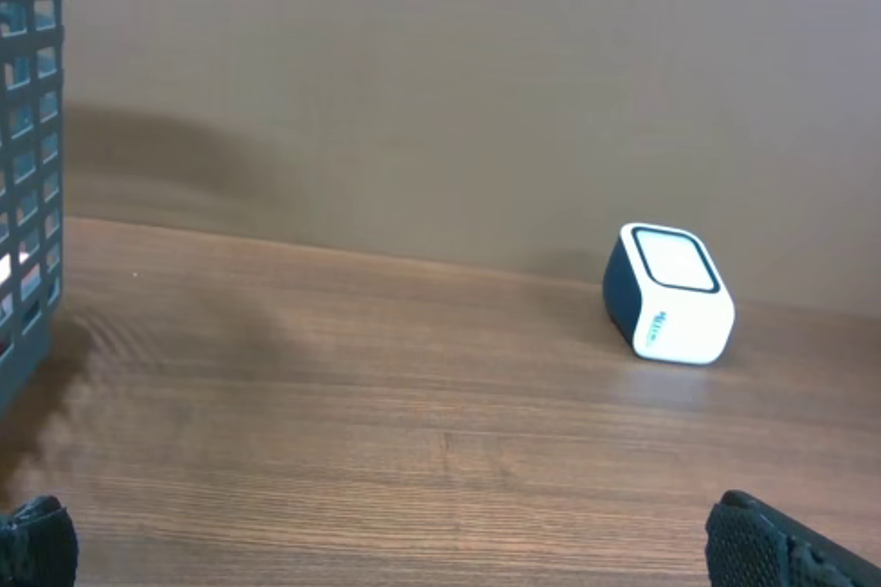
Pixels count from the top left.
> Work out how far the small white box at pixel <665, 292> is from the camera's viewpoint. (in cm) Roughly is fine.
The small white box at pixel <665, 292> sits about 51 cm away.
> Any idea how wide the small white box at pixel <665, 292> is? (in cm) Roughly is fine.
Looks like 11 cm.
